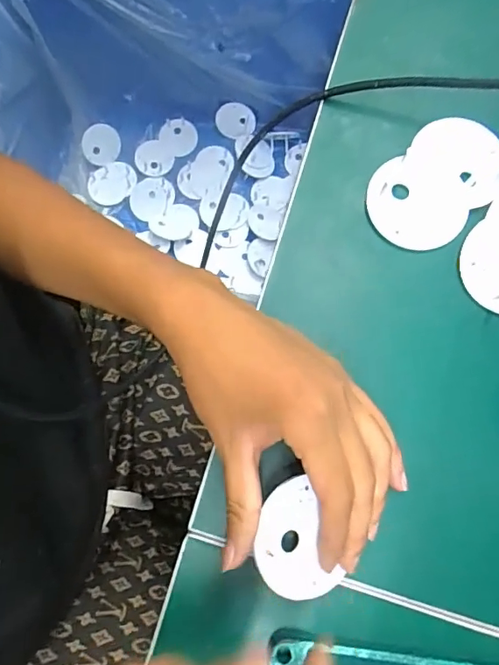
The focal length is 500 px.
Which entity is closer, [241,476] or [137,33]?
[241,476]

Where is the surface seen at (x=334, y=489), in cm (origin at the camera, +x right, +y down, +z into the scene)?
(3.9, 7.3, 22.9)

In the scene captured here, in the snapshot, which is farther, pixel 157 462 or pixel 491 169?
pixel 157 462

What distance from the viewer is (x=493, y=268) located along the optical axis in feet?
0.97

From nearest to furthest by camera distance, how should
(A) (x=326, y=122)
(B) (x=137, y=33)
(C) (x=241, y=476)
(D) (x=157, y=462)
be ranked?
(C) (x=241, y=476) < (A) (x=326, y=122) < (D) (x=157, y=462) < (B) (x=137, y=33)

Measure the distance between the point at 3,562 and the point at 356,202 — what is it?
11.92 inches

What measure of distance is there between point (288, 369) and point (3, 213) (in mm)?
201

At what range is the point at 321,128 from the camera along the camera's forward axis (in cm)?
32.5

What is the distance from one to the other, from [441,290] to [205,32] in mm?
478

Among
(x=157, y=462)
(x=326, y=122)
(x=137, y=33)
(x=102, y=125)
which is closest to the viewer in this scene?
(x=326, y=122)

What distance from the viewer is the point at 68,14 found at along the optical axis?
62.2cm

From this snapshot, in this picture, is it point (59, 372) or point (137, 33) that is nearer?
point (59, 372)

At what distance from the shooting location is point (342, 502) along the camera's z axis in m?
0.23

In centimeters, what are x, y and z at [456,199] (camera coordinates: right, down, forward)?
(12.9, -8.2, 30.7)

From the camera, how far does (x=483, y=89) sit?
0.994 ft

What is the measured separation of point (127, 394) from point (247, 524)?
0.735ft

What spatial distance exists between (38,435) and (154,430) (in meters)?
0.13

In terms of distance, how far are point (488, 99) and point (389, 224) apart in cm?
10.0

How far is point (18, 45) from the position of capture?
613mm

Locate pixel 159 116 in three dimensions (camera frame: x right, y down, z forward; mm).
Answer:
(-145, -348, 799)

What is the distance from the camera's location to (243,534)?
0.24 m

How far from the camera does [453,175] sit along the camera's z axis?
0.31 meters

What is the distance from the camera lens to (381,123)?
324 mm
